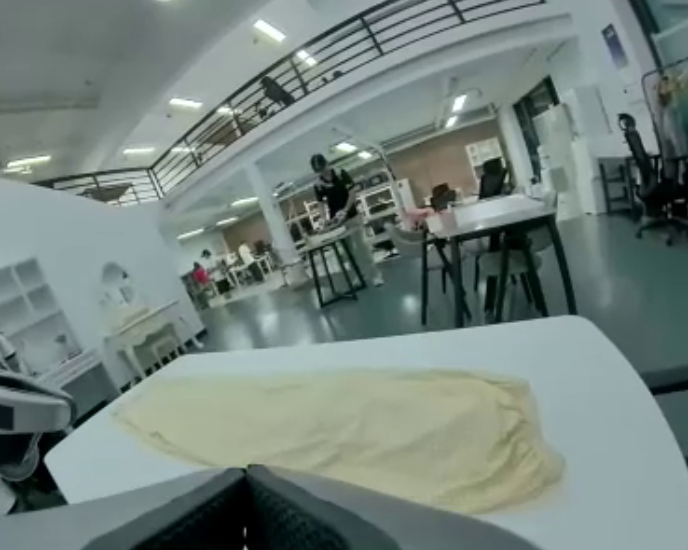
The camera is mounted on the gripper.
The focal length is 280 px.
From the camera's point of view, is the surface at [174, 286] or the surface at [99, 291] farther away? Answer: surface at [174, 286]
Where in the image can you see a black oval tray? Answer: No black oval tray visible
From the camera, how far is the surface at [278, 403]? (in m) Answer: 0.46
